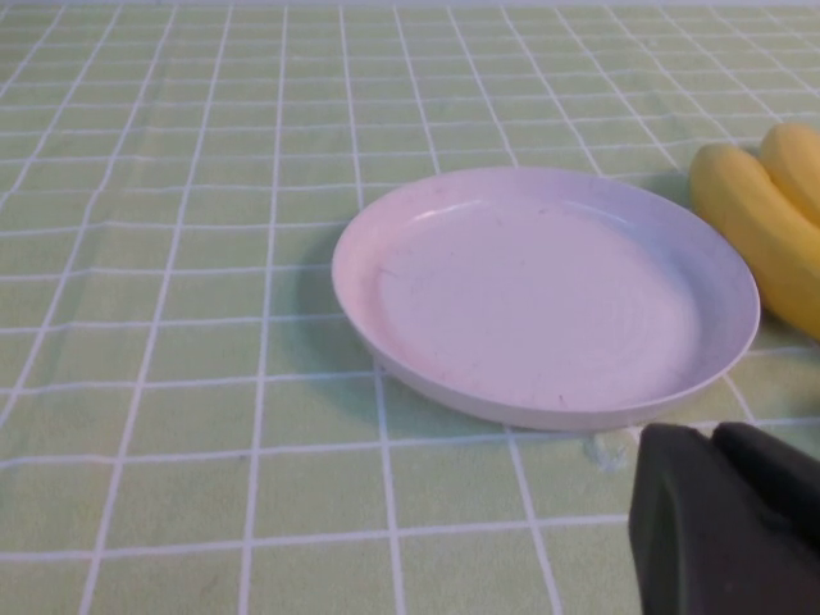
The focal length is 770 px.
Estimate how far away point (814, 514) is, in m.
0.084
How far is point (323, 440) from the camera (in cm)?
29.6
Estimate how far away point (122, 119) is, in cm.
52.5
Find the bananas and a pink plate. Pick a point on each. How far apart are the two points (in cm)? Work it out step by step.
Bananas: at (761, 218), depth ≈ 35.8 cm
Pink plate: at (545, 296), depth ≈ 36.5 cm
Offset across the image ≈ 10.4 cm
Depth offset = 36.5 - 35.8 = 0.7 cm
Straight-line distance = sqrt(offset across the image^2 + depth offset^2) = sqrt(10.4^2 + 0.7^2) = 10.4 cm
